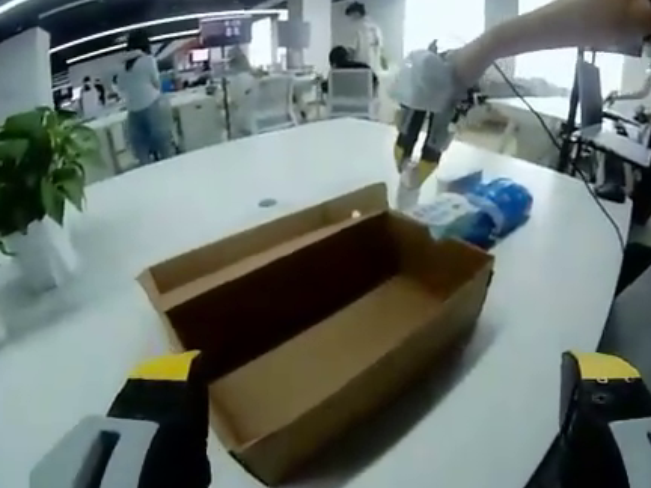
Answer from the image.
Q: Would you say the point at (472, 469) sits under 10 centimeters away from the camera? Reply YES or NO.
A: NO
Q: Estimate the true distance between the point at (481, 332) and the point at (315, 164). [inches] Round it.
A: 24
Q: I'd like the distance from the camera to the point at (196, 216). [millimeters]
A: 607
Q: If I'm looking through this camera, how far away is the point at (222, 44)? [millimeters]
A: 2789
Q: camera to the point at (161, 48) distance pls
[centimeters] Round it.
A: 455
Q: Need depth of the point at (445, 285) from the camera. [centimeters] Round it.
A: 36
